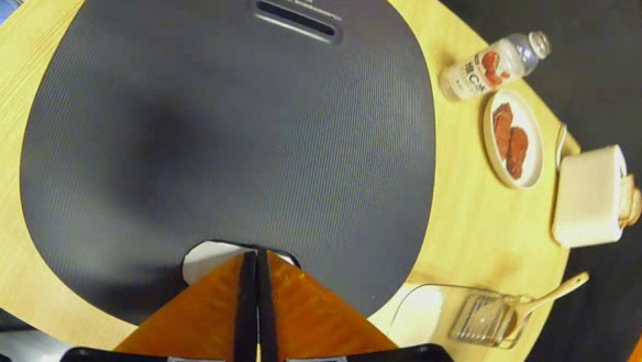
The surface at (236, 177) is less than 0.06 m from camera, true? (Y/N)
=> N.
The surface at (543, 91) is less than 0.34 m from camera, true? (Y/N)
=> N.
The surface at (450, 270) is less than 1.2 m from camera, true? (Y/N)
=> Y.
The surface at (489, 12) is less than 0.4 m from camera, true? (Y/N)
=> N.
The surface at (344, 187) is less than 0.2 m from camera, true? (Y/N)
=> Y.
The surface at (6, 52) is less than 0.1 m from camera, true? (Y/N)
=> N.
